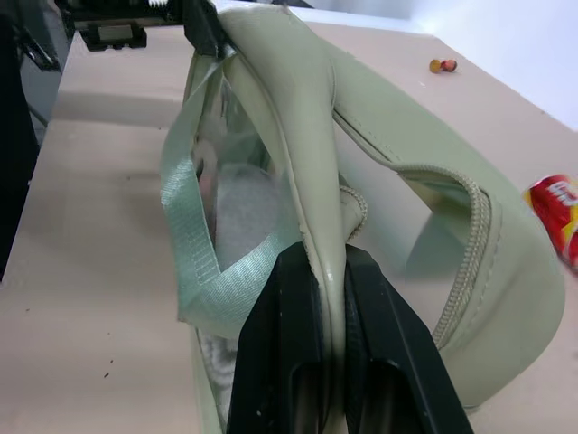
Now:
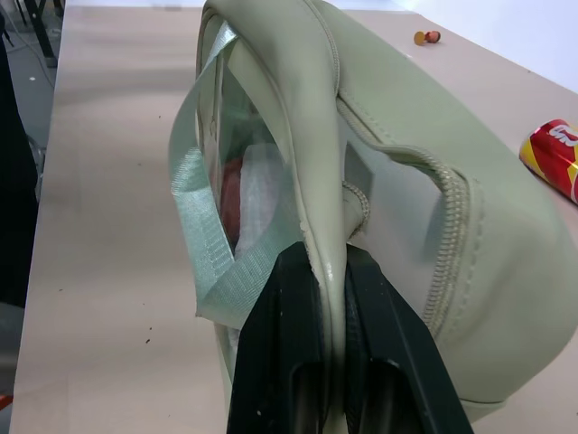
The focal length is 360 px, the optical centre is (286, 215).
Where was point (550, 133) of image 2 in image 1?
[549, 189]
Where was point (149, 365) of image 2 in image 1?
[101, 405]
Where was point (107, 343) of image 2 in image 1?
[62, 375]
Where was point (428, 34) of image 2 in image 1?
[444, 63]
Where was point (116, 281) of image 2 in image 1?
[83, 308]
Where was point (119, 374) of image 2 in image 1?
[69, 412]
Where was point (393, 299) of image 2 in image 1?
on the gripper
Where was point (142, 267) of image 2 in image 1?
[112, 294]
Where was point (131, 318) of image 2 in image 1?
[91, 350]
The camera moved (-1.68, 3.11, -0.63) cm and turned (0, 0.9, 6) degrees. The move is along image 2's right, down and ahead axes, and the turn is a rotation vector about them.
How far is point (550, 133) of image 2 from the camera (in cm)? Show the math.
Match in image 1: (549, 189)
Lens distortion: small
With the camera's turn undone = (549, 189) rotated by (0, -0.9, -6) degrees = (536, 163)
Disparity in y = 163 - 133 = 30 px
Pixels from centre = 163 - 215 = -52 px
Depth = (focal length * move down - pixels from centre * move ahead) / disparity = (360 * 3.11 - (-52) * (-0.63)) / 30 = (1119.6 - 32.76) / 30 = 1086.84 / 30 = 36.2 cm
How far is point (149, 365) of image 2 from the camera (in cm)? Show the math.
Match in image 1: (101, 405)
Lens distortion: small
With the camera's turn undone = (101, 405) rotated by (0, -0.9, -6) degrees = (115, 425)
Disparity in y = 425 - 365 = 60 px
Pixels from centre = 425 - 215 = 210 px
Depth = (focal length * move down - pixels from centre * move ahead) / disparity = (360 * 3.11 - 210 * (-0.63)) / 60 = (1119.6 - (-132.3)) / 60 = 1251.9 / 60 = 20.9 cm
